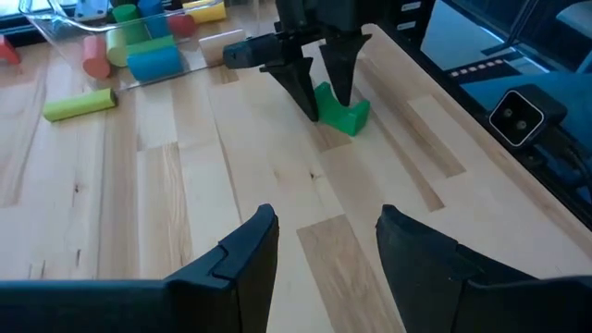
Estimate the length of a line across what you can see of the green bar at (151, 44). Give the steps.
True size ≈ 5.9 cm
Edge pixels: (128, 50), (174, 40)
Size in pixels = √((174 − 128)² + (50 − 40)²) = 47 px
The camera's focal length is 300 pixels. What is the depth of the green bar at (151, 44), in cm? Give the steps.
Depth = focal length × true size / size in pixels = 300 × 5.9 / 47 = 37.7 cm
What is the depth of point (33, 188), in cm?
29.7
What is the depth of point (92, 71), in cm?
38.7
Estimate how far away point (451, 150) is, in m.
0.306
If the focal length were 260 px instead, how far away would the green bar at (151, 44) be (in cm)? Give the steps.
Depth = focal length × true size / size in pixels = 260 × 5.9 / 47 = 32.6 cm
